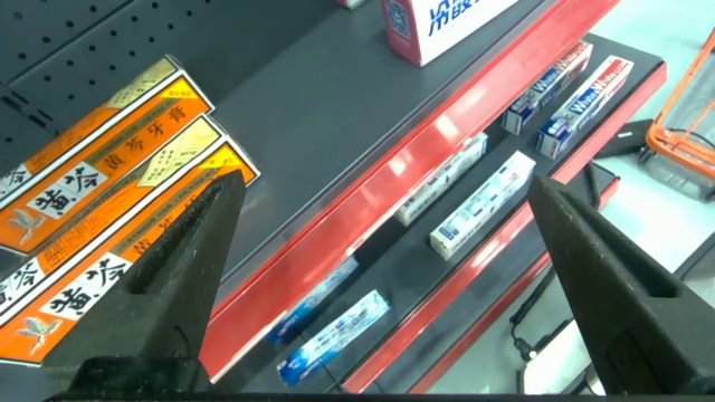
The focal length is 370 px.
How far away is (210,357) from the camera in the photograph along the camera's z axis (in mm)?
239
